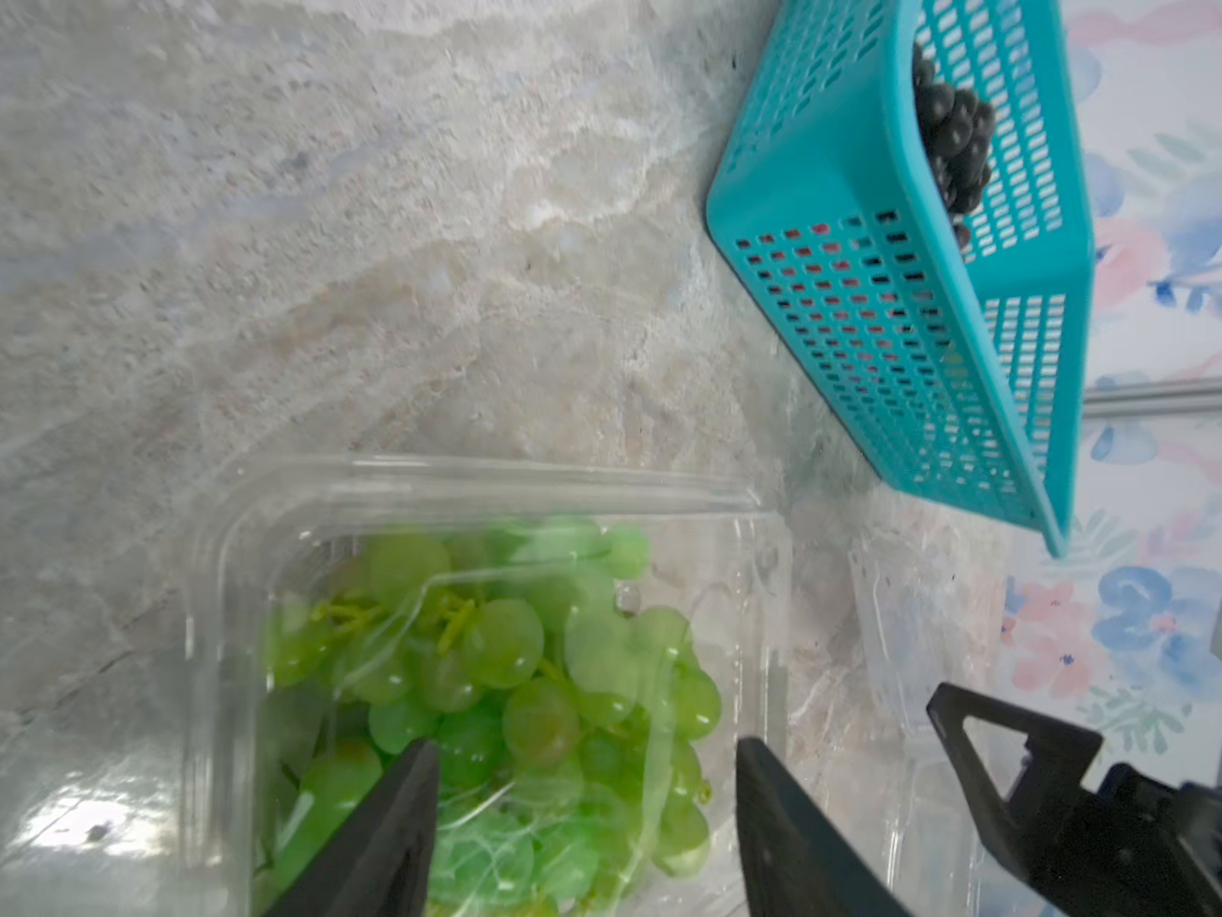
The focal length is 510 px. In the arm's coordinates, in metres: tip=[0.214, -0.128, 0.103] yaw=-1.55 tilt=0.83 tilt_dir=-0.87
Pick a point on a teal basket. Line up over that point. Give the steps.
Teal basket: pixel (938, 338)
Spot straight below the gripper: (496, 699)
Offset right in the picture ≈ 0.206 m
Offset up in the picture ≈ 0.106 m
Picture right, in the arm's axes = (cos(yaw), sin(yaw)) = (cos(-1.55), sin(-1.55)) = (0.021, -1.000)
Picture up, in the arm's axes = (-sin(yaw), cos(yaw)) = (1.000, 0.021)
Move = offset right × picture right + offset up × picture up = 0.206 × (0.021, -1.000) + 0.106 × (1.000, 0.021) = (0.110, -0.204) m
New position = tip + move = (0.214, -0.128) + (0.110, -0.204) = (0.324, -0.332) m
Length of the move = √(0.110² + (-0.204)²) = 0.232 m
Lined up to begin with (within 0.02 m)? 0.232 ≥ 0.02, so no
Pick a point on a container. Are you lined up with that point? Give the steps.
Container: pixel (703, 571)
Spot straight below the gripper: (496, 699)
Offset right in the picture ≈ 0.151 m
Offset up in the picture ≈ 0.004 m
Picture right, in the arm's axes = (cos(yaw), sin(yaw)) = (cos(-1.55), sin(-1.55)) = (0.021, -1.000)
Picture up, in the arm's axes = (-sin(yaw), cos(yaw)) = (1.000, 0.021)
Move = offset right × picture right + offset up × picture up = 0.151 × (0.021, -1.000) + 0.004 × (1.000, 0.021) = (0.007, -0.151) m
New position = tip + move = (0.214, -0.128) + (0.007, -0.151) = (0.221, -0.279) m
Length of the move = √(0.007² + (-0.151)²) = 0.151 m
Lined up (within 0.02 m)? 0.151 ≥ 0.02, so no
